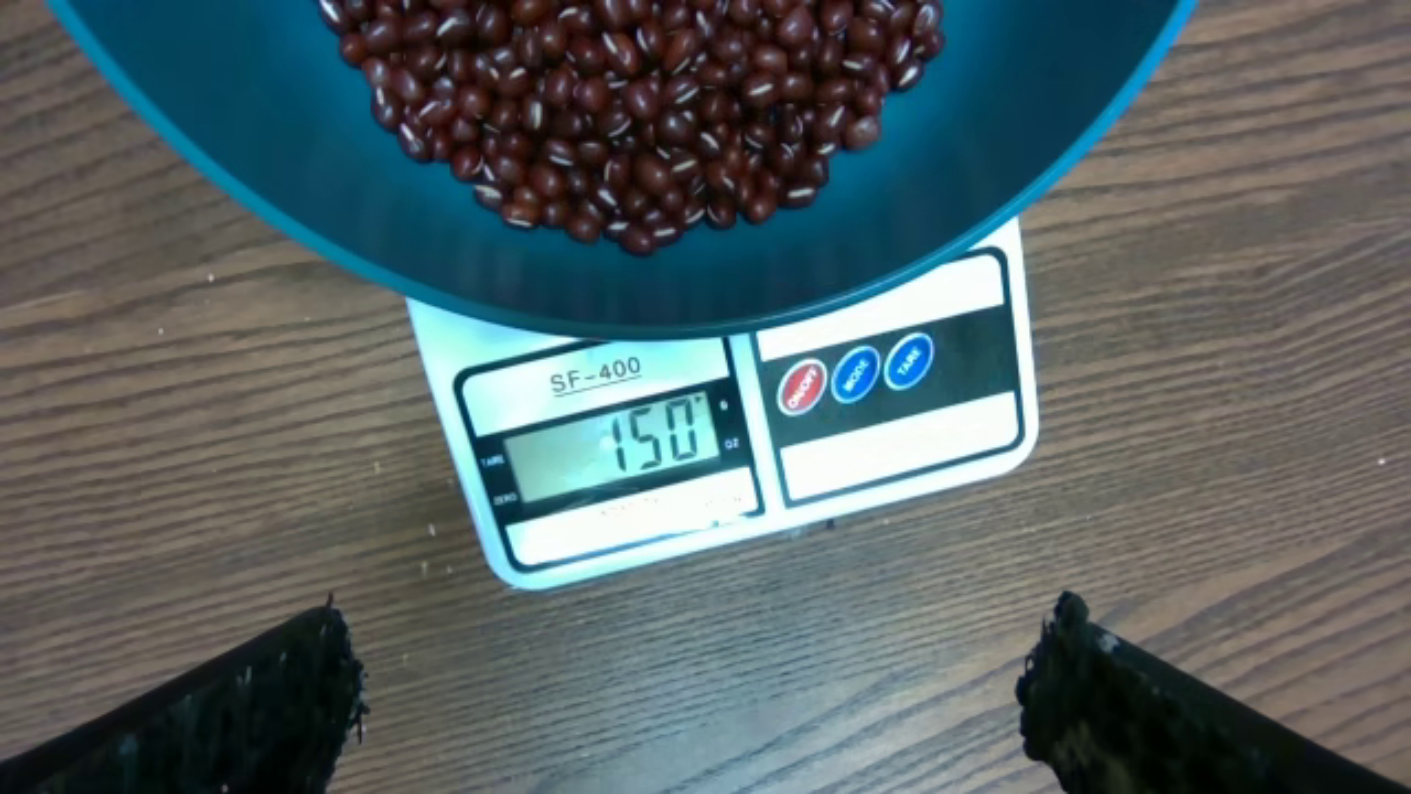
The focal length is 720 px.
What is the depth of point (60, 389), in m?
0.19
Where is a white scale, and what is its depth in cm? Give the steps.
Position in the image: (649, 451)
Endpoints: (450, 449), (1031, 370)
Span in pixels = √((1031 − 450)² + (449 − 370)²) = 586 px
Physical span ≈ 15.2 cm
Distance from the camera = focal length × physical span / span in pixels = 720 × 15.2 / 586 = 18.7 cm
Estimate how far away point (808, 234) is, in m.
0.14
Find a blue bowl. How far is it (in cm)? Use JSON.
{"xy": [223, 67], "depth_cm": 10.8}
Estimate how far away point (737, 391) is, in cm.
18.3
